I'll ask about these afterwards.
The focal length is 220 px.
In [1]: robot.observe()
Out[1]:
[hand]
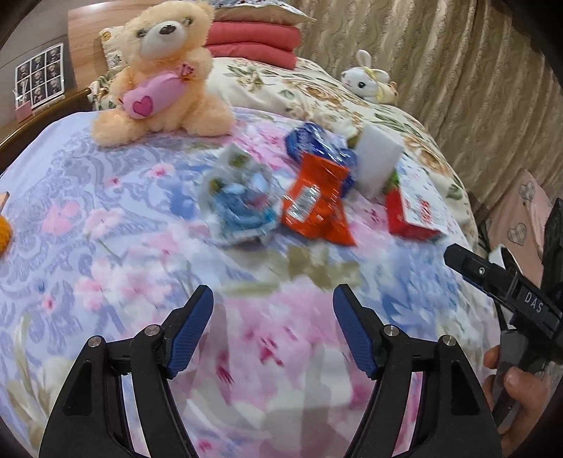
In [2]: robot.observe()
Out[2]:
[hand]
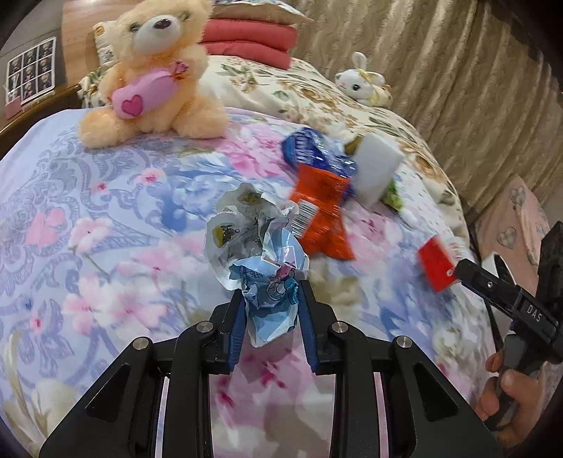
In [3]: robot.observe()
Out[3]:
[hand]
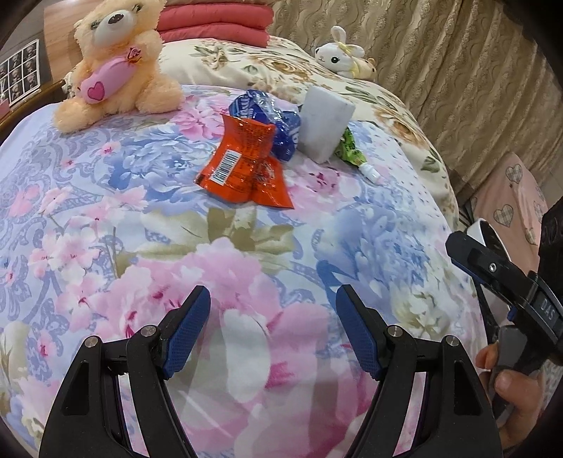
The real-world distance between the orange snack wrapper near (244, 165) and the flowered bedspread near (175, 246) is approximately 0.078 m.
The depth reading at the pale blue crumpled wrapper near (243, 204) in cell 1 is 0.147 m.
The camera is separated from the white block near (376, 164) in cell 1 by 0.213 m.
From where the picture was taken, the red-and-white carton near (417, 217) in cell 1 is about 0.196 m away.
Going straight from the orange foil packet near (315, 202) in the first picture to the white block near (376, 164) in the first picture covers 0.106 m.
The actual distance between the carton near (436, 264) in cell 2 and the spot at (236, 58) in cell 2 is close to 0.720 m.
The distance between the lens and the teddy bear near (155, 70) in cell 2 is 0.159 m.
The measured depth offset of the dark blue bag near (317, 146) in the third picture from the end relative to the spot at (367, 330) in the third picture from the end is 0.141 m.
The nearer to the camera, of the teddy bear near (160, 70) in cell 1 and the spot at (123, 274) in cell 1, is the spot at (123, 274) in cell 1.
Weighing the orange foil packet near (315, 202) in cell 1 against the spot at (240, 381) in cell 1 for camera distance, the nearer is the spot at (240, 381) in cell 1.
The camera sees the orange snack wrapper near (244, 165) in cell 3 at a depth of 0.159 m.
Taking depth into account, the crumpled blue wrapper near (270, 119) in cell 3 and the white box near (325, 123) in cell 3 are 0.058 m apart.
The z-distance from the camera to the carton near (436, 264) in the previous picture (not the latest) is 0.165 m.
